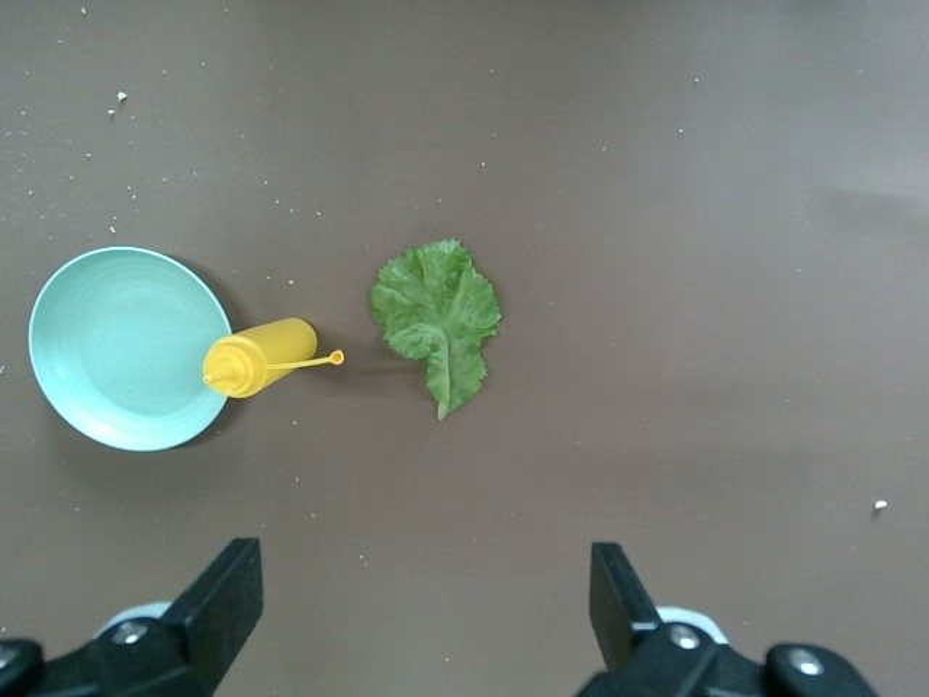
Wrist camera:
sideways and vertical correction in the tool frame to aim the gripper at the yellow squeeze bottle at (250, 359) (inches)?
Left: 5.7 in, up: 1.0 in.
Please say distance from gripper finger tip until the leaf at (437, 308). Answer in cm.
38.7 cm.
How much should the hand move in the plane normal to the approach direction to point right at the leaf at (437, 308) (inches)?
Left: 0.6 in, up: 2.2 in.
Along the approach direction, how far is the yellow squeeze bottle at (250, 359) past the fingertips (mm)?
251 mm.
